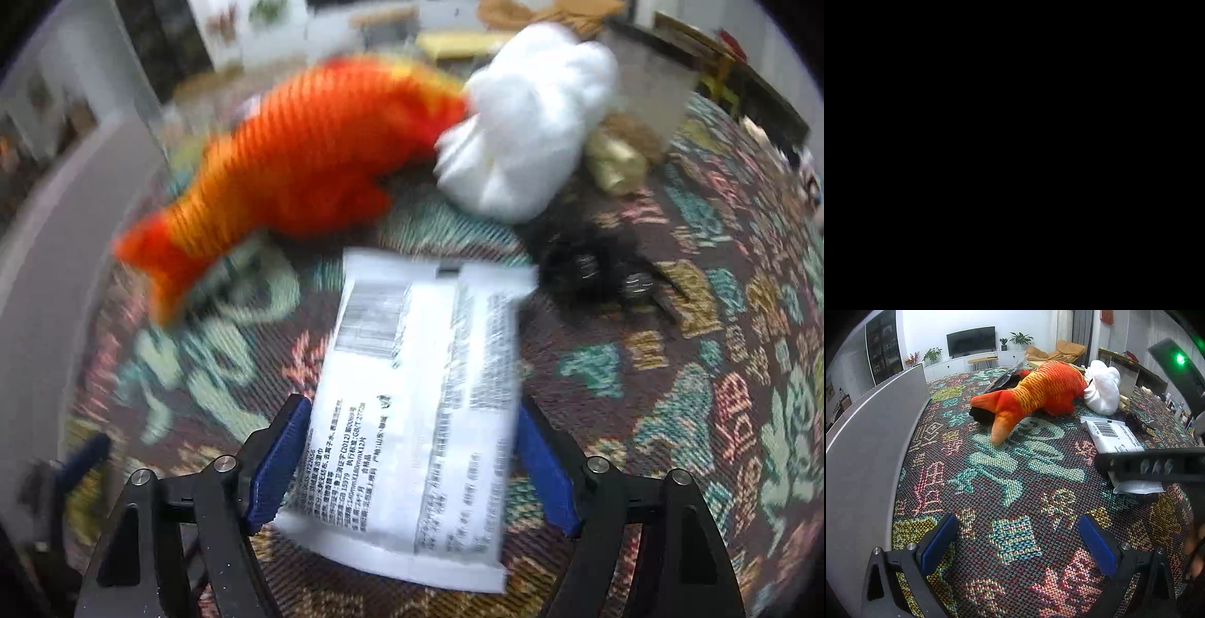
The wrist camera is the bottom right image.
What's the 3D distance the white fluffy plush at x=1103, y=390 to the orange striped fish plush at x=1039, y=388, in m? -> ~0.128m.
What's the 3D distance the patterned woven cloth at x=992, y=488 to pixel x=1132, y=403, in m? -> ~0.457m.
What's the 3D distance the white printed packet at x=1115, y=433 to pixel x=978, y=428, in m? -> ~0.183m.
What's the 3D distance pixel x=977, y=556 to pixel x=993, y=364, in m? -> ~2.791m.
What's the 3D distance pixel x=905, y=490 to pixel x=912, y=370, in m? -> ~0.226m.
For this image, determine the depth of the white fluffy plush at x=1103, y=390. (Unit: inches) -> ~7.4in.
